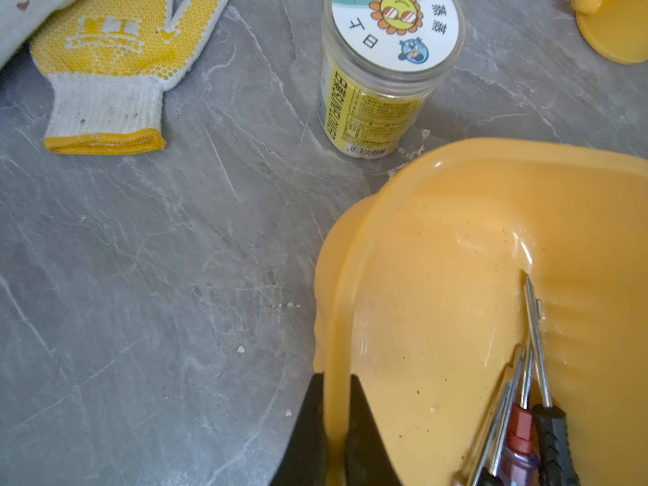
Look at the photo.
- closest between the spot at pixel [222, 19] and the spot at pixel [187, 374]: the spot at pixel [187, 374]
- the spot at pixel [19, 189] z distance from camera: 184mm
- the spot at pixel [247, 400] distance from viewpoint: 175mm
